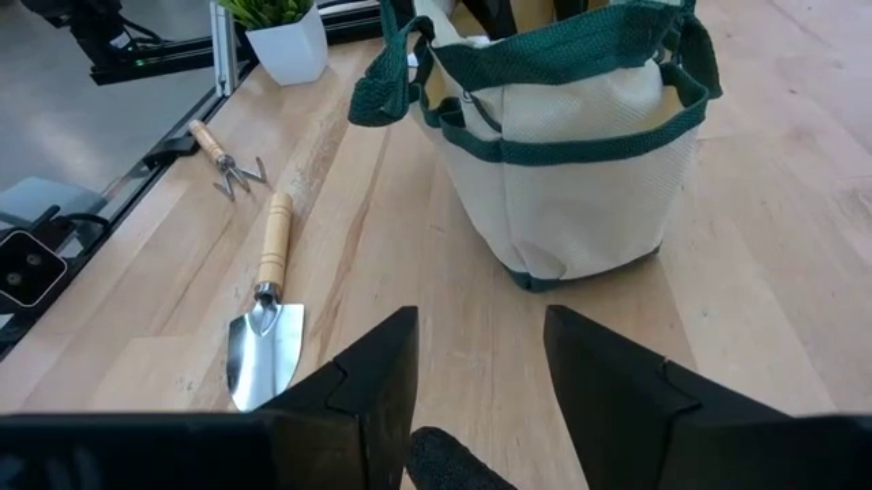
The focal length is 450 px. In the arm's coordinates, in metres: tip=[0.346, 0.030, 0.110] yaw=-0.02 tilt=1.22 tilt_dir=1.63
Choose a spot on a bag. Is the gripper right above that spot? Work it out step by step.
Bag: pixel (559, 113)
Going straight down, the gripper lands: below the picture
Gap right in the picture ≈ 0.034 m
Gap up in the picture ≈ 0.074 m
Picture right, in the arm's axes = (cos(yaw), sin(yaw)) = (cos(-0.02), sin(-0.02)) = (1.000, -0.020)
Picture up, in the arm's axes = (-sin(yaw), cos(yaw)) = (0.020, 1.000)
Move = gap right × picture right + gap up × picture up = 0.034 × (1.000, -0.020) + 0.074 × (0.020, 1.000) = (0.035, 0.073) m
Target = tip + move = (0.346, 0.030) + (0.035, 0.073) = (0.381, 0.103) m
Length of the move = √(0.035² + 0.073²) = 0.081 m
Lined up (within 0.02 m)? 0.081 ≥ 0.02, so no
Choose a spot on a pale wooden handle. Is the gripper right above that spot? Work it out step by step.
Pale wooden handle: pixel (274, 257)
Going straight down, the gripper lands: below the picture
Gap right in the picture ≈ -0.138 m
Gap up in the picture ≈ 0.144 m
Picture right, in the arm's axes = (cos(yaw), sin(yaw)) = (cos(-0.02), sin(-0.02)) = (1.000, -0.020)
Picture up, in the arm's axes = (-sin(yaw), cos(yaw)) = (0.020, 1.000)
Move = gap right × picture right + gap up × picture up = -0.138 × (1.000, -0.020) + 0.144 × (0.020, 1.000) = (-0.135, 0.147) m
Target = tip + move = (0.346, 0.030) + (-0.135, 0.147) = (0.211, 0.177) m
Length of the move = √((-0.135)² + 0.147²) = 0.200 m
Lined up (within 0.02 m)? 0.200 ≥ 0.02, so no
